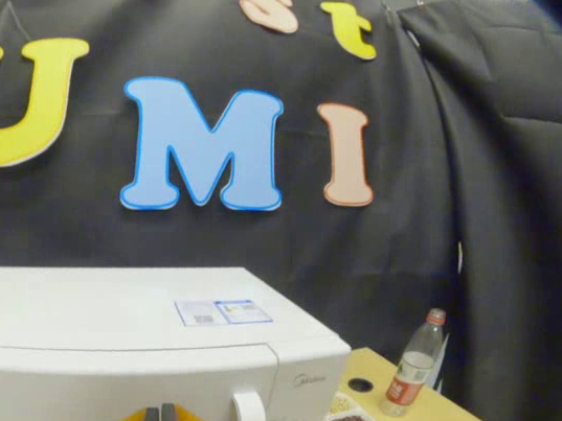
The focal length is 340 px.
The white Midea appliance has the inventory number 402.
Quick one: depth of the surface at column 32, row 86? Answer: 47.7 centimeters
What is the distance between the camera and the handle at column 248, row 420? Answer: 20.1 centimeters
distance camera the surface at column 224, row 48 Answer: 71.0 centimeters
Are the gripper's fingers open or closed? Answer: Closed or nearly closed
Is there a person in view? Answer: No
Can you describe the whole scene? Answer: A white Midea appliance with a paper label on top stands in front of a black cloth backdrop. Large colourful letters, including a blue M, hang on the cloth. To the right, a clear plastic bottle with a reddish cap stands on a yellow surface.
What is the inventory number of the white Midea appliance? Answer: Its inventory number is 402.
